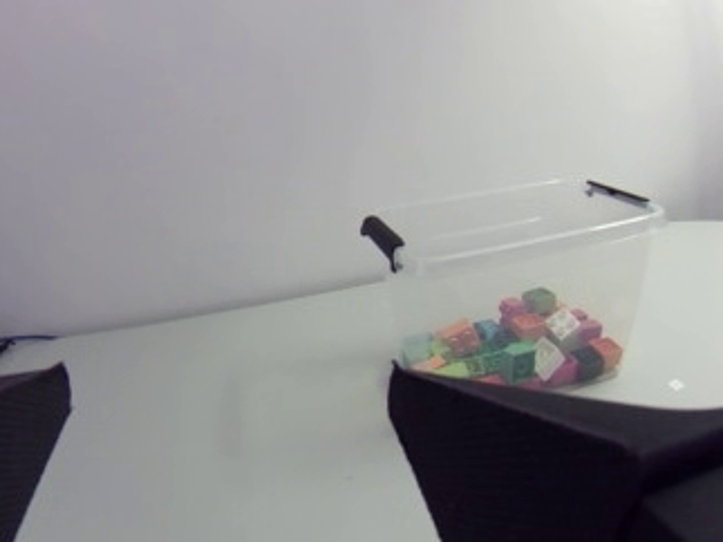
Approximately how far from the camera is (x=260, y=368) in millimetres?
605

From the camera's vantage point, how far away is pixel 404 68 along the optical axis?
752 mm

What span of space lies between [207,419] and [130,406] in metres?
0.106

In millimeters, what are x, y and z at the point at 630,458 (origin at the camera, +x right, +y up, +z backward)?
(32, -21, -49)

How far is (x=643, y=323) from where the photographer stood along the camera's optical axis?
1.945 feet

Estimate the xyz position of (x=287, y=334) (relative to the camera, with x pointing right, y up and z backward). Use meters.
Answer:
(-0.099, -0.087, -0.684)

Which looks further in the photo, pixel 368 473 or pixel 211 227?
pixel 211 227

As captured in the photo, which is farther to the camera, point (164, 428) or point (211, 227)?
point (211, 227)

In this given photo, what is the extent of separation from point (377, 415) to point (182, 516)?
21.3 cm

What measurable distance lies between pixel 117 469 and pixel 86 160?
1.539 ft

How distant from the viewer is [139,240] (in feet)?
2.372

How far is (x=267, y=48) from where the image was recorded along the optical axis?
0.685 metres

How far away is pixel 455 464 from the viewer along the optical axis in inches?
3.27

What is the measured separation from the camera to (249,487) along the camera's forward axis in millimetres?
408

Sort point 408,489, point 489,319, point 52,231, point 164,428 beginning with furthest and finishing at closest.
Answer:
1. point 52,231
2. point 164,428
3. point 489,319
4. point 408,489

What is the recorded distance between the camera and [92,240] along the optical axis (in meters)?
0.702

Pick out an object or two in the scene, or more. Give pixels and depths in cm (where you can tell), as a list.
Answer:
- duplo bricks (518,332): 44.0 cm
- container (518,240)

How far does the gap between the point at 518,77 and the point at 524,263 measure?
544mm
